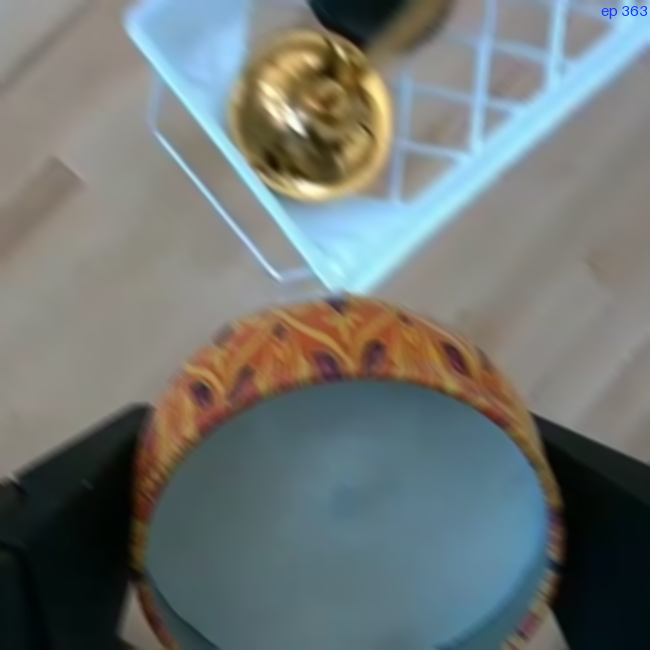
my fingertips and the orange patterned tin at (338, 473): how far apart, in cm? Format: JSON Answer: {"value_cm": 2.2}
